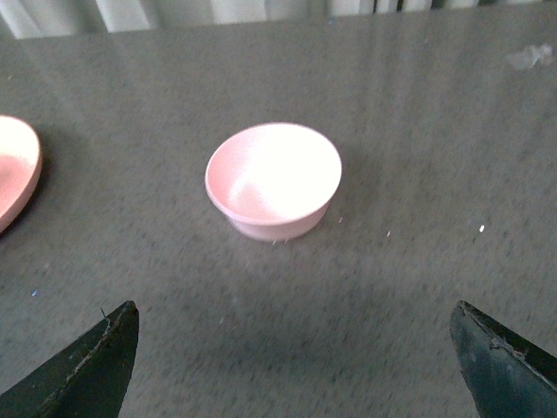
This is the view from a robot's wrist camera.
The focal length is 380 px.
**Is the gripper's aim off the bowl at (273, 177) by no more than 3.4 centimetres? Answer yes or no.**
no

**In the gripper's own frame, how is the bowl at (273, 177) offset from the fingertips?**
0.1 centimetres right, 8.2 centimetres down and 28.8 centimetres forward

